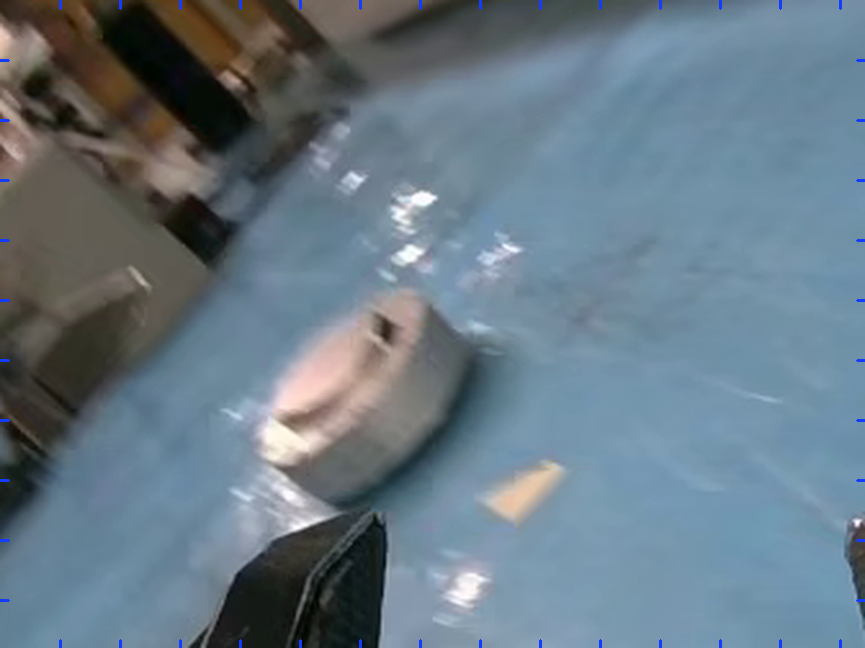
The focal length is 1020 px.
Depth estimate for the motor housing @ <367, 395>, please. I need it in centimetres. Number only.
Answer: 38.7
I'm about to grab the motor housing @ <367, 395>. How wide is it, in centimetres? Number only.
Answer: 8.7
